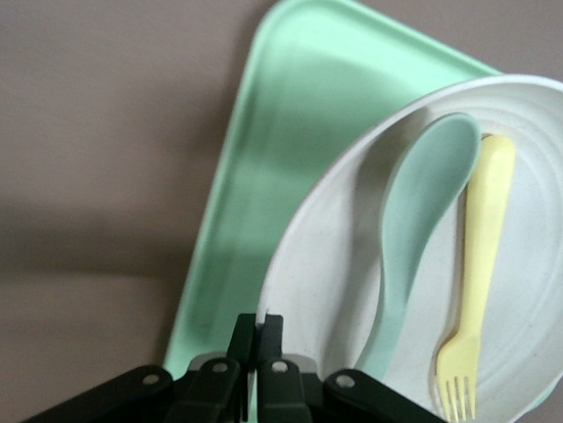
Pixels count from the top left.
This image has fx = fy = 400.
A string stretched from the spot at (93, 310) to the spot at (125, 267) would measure 3.0 cm.
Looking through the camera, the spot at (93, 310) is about 21.5 cm away.
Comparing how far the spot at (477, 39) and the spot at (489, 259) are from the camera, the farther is the spot at (477, 39).
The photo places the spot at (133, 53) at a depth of 18.0 cm.
